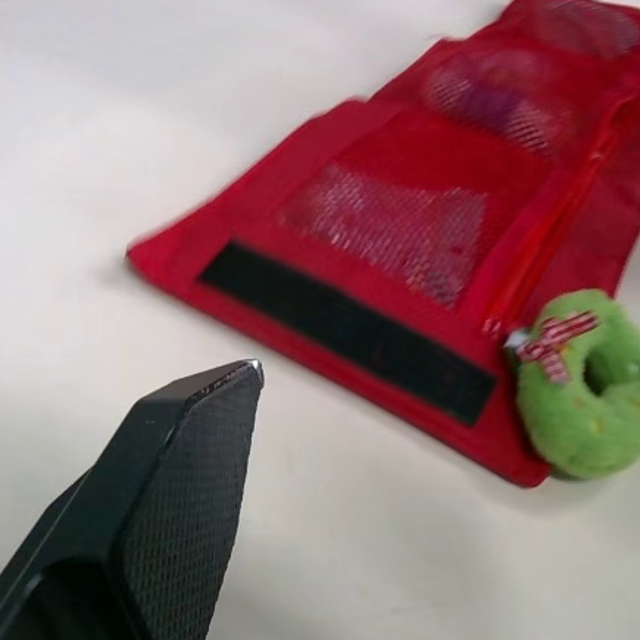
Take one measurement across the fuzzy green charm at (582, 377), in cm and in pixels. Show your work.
Real size ≈ 6.3 cm
Endpoints: (562, 295), (606, 474)
Apparent size = √((606 − 562)² + (474 − 295)²) = 184 px
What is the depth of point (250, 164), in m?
0.267
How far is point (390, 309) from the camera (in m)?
0.215
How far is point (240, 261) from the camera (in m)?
0.214
